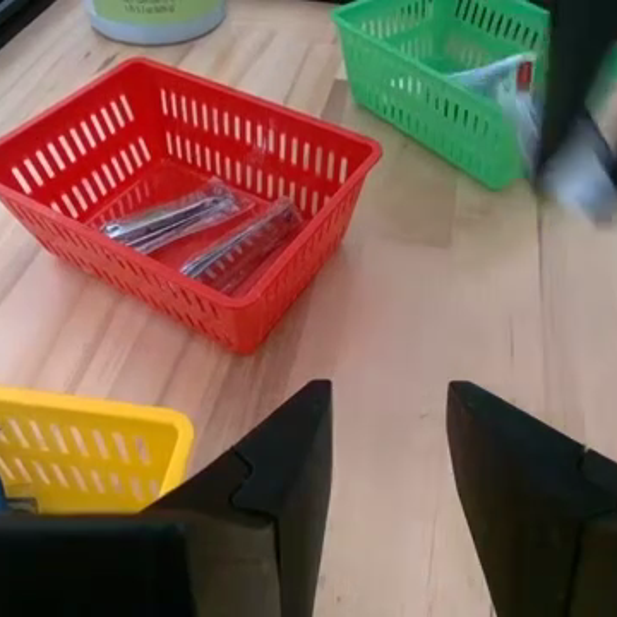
(1) If a hand at the photo's centre retreats from the red bin seen at (156, 129), does it go left or right?
Solution: right
(2) Suppose someone pokes the red bin seen at (156, 129) so it slides left in the picture; does it go away from the centre or toward the centre of the frame?
Solution: away from the centre
(3) Tapping the yellow bin seen at (88, 455) on its right edge sends it which way, toward the centre or away from the centre of the image?
Solution: away from the centre
(4) If an object at the centre and the yellow bin seen at (88, 455) were listed from right to left, would the yellow bin seen at (88, 455) be listed before or after the centre object?
Solution: after
